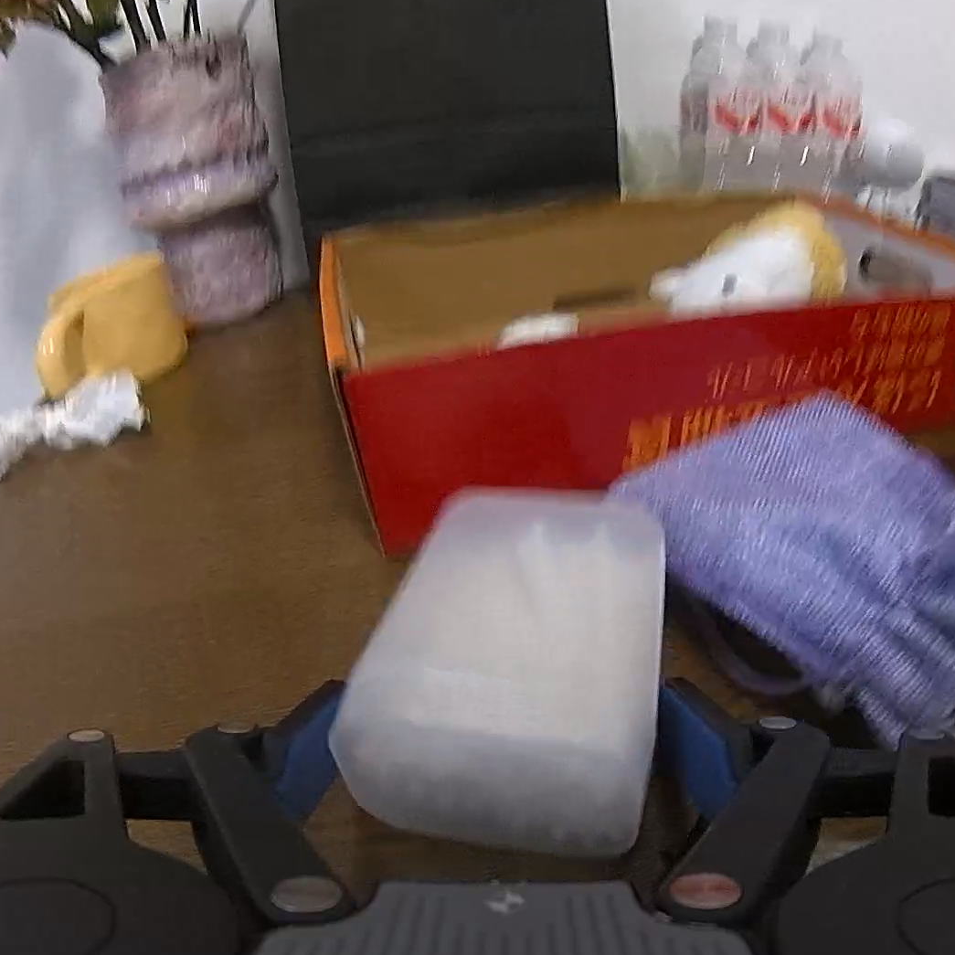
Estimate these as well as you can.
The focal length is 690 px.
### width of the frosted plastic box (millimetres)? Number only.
62

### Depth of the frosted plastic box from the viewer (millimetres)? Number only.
132

